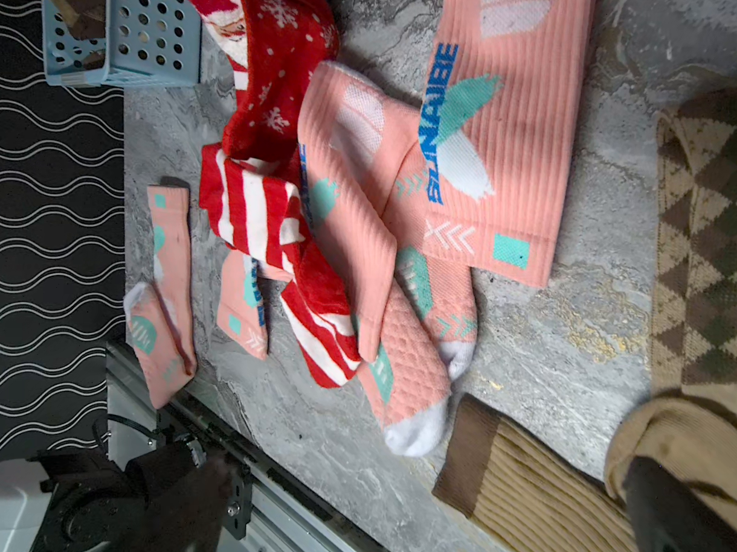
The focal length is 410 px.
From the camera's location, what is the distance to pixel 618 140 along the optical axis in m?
0.18

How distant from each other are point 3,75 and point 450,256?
672 millimetres

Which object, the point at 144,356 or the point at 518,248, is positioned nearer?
the point at 518,248

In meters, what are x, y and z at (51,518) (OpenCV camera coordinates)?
(-0.261, 0.189, 0.400)

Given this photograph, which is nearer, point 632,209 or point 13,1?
point 632,209

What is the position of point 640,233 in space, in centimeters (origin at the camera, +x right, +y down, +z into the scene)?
(13.4, -1.9, 18.0)

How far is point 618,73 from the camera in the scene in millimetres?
181

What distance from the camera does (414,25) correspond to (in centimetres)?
26.5

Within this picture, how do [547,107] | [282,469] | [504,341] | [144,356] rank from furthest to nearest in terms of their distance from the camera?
[144,356], [282,469], [504,341], [547,107]

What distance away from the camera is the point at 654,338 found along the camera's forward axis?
0.18 meters

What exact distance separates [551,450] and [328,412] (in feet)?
0.64

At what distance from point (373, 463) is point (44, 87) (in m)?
0.66

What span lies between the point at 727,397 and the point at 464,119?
0.17m

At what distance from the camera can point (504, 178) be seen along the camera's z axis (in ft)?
0.67

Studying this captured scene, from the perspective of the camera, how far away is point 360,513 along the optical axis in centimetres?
34.5

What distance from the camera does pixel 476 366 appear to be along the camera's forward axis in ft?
0.84

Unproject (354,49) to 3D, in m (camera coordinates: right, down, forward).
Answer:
(-0.009, -0.160, 0.305)

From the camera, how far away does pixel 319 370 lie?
329 mm

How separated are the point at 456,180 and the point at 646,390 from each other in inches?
5.54

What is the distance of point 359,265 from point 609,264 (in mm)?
155

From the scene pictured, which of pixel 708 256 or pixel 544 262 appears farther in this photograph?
pixel 544 262

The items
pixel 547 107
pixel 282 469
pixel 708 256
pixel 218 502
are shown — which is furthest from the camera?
pixel 282 469

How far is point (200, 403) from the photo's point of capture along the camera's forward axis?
1.795 ft
